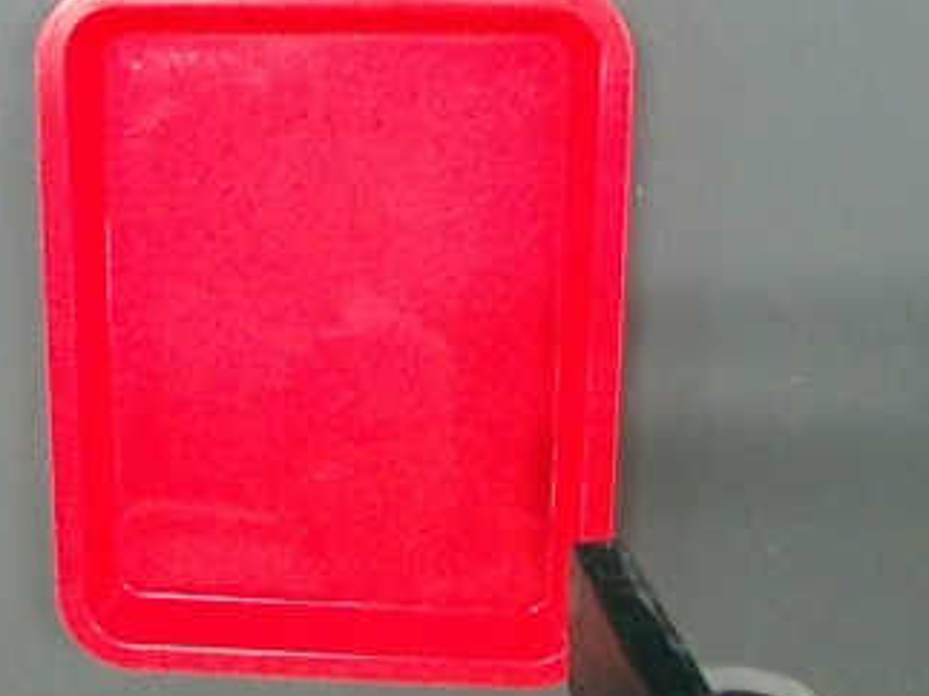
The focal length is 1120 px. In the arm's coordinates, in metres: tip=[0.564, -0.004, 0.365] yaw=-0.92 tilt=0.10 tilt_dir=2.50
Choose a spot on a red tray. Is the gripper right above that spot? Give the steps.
Red tray: at (337, 197)
Going straight down, the gripper lands at: (369, 238)
Offset right in the image ~ -0.015 m
Offset up in the image ~ 0.020 m
Image right, in the arm's axes = (cos(yaw), sin(yaw)) = (cos(-0.92), sin(-0.92)) = (0.606, -0.796)
Image up, in the arm's axes = (-sin(yaw), cos(yaw)) = (0.796, 0.606)
Move = offset right * image right + offset up * image up = -0.015 * (0.606, -0.796) + 0.020 * (0.796, 0.606) = (0.007, 0.024) m
New position = tip + move = (0.564, -0.004) + (0.007, 0.024) = (0.571, 0.020) m
Length of the move = sqrt(0.007**2 + 0.024**2) = 0.025 m
Lined up (within 0.02 m)? 0.025 >= 0.02, so no
